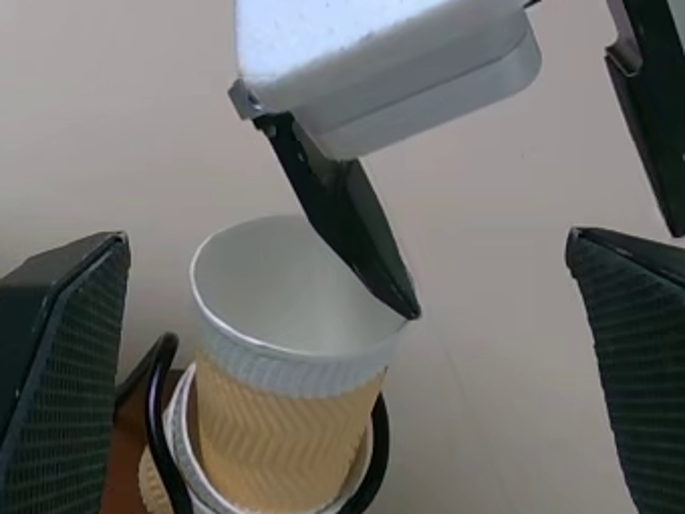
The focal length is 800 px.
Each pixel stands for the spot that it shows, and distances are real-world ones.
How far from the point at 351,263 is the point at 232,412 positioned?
6.8cm

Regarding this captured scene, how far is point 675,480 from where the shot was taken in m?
0.084

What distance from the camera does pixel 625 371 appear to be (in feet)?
0.310

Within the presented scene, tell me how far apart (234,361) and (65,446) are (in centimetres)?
16.3

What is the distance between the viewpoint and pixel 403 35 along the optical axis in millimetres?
121

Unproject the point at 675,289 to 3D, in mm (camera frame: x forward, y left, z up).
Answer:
(83, -33, -3)

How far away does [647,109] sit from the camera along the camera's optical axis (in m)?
0.182

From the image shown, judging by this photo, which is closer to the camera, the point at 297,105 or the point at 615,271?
the point at 615,271

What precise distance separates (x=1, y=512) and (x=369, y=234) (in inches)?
6.25

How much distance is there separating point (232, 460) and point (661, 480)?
19.1 centimetres

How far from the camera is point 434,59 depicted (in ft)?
0.425

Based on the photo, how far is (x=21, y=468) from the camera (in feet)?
0.209

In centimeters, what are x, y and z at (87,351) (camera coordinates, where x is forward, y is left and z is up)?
(8.3, 2.7, -1.0)

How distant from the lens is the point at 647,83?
17.7cm

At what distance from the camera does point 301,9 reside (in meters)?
0.127

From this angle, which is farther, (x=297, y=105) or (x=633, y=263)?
(x=297, y=105)

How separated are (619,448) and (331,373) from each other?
5.59 inches

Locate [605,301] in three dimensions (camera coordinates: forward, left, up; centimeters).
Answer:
(10.0, -3.1, -0.5)

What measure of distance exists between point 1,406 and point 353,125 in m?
0.089

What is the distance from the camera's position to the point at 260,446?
253 millimetres
